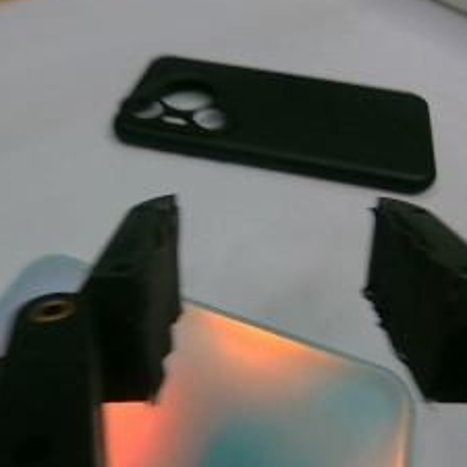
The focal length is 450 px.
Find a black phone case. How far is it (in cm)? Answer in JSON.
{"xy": [320, 129], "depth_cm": 23.4}
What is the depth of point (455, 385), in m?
0.080
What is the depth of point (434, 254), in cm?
8.1
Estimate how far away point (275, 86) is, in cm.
25.7
